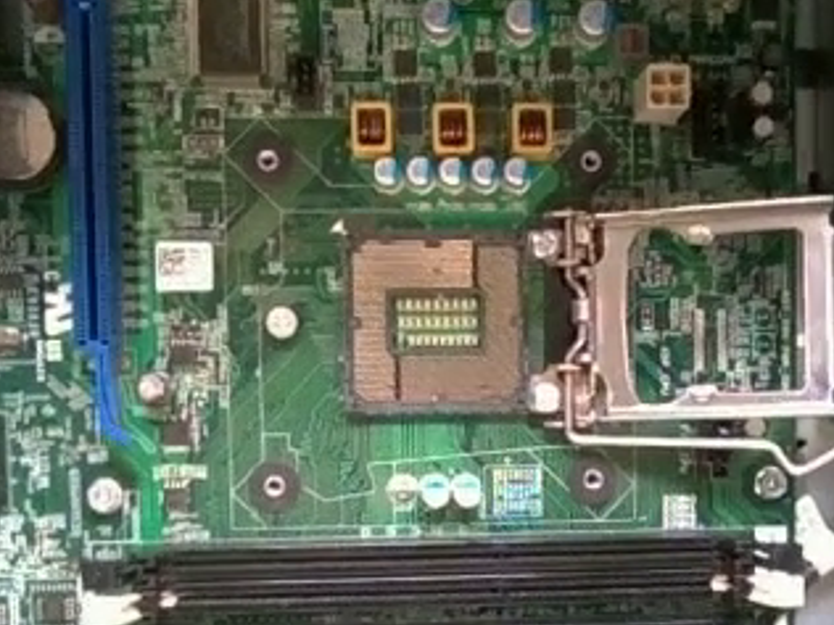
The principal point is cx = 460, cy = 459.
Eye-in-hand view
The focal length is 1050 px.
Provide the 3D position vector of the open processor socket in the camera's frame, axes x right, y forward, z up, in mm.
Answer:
(-7, 242, 33)
